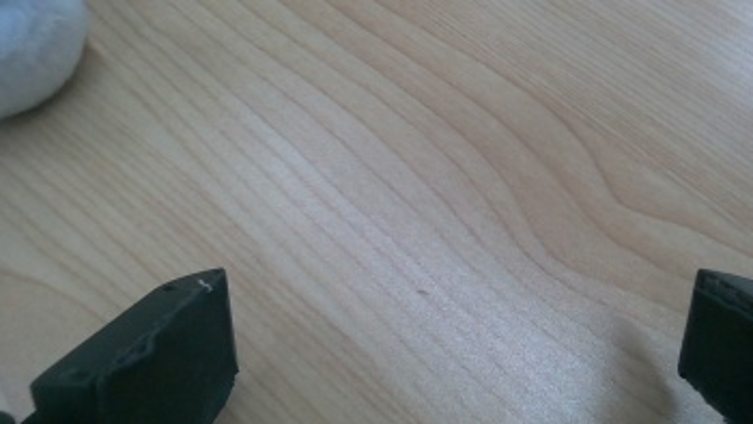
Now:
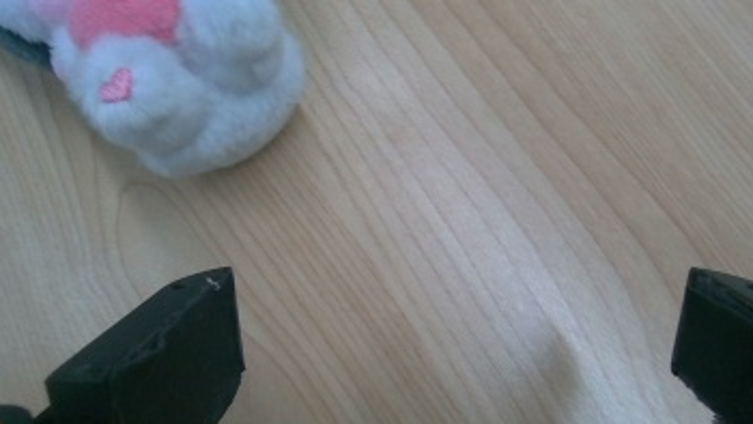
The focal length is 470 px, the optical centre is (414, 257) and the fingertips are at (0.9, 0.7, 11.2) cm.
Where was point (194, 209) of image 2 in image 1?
out of view
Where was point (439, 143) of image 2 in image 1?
[258, 60]
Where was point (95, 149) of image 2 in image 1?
out of view
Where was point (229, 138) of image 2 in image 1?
out of view
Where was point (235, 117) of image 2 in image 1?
out of view
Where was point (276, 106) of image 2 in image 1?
[38, 19]
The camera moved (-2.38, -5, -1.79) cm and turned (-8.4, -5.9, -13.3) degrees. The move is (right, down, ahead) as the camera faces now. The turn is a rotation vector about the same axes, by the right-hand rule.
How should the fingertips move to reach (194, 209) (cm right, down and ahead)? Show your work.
Match in image 1: out of view, so can't triangulate
Depth by eye ≈ 14.5 cm
Right of the camera = (x − centre x) × depth / focal length = (194 − 414) × 14.5 / 470 = -6.8 cm
Down from the camera = (y − centre y) × depth / focal length = (209 − 257) × 14.5 / 470 = -1.5 cm
Offset = (right, down, depth) − fingertips = (-6.8, -1.5, 14.5) − (0.9, 0.7, 11.2) = (-7.7, -2.2, 3.3) cm
Is that point where the fingertips would close? no
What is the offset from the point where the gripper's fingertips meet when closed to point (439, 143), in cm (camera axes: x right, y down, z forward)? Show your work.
Match in image 1: (258, 60)
Lens distortion: small
Without the rotation = (258, 60) rotated by (8.4, 5.9, 13.3) degrees = (359, -48)
Disparity in y = -48 − 143 = -191 px
Pixels from centre = -48 − 257 = -305 px
Depth = (focal length × move down − pixels from centre × move ahead) / disparity = (470 × (-5) − (-305) × (-1.79)) / (-191) = (-2350 − 545.95) / (-191) = -2895.95 / (-191) = 15.2 cm
Right of the camera = (x − centre x) × depth / focal length = (439 − 414) × 15.2 / 470 = 0.8 cm
Down from the camera = (y − centre y) × depth / focal length = (143 − 257) × 15.2 / 470 = -3.7 cm
Offset = (right, down, depth) − fingertips = (0.8, -3.7, 15.2) − (0.9, 0.7, 11.2) = (-0.1, -4.4, 4.0) cm
Is that point where the fingertips would close? no
